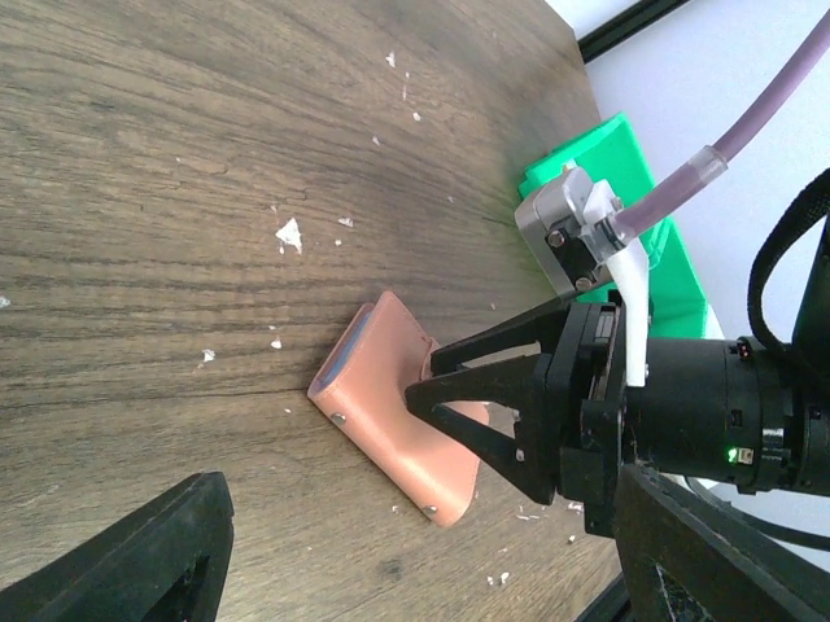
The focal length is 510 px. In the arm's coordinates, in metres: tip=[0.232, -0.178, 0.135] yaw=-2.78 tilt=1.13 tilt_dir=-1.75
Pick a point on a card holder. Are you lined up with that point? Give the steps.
Card holder: pixel (379, 357)
Spot straight below the gripper: (151, 528)
Offset right in the picture ~ 0.084 m
Offset up in the picture ~ 0.081 m
Picture right, in the arm's axes = (cos(yaw), sin(yaw)) = (cos(-2.78), sin(-2.78)) = (-0.935, -0.354)
Picture up, in the arm's axes = (-sin(yaw), cos(yaw)) = (0.354, -0.935)
Move = offset right * picture right + offset up * picture up = 0.084 * (-0.935, -0.354) + 0.081 * (0.354, -0.935) = (-0.050, -0.105) m
New position = tip + move = (0.232, -0.178) + (-0.050, -0.105) = (0.182, -0.283) m
Distance to move = sqrt((-0.050)**2 + (-0.105)**2) = 0.116 m
Lined up (within 0.02 m)? 0.116 >= 0.02, so no
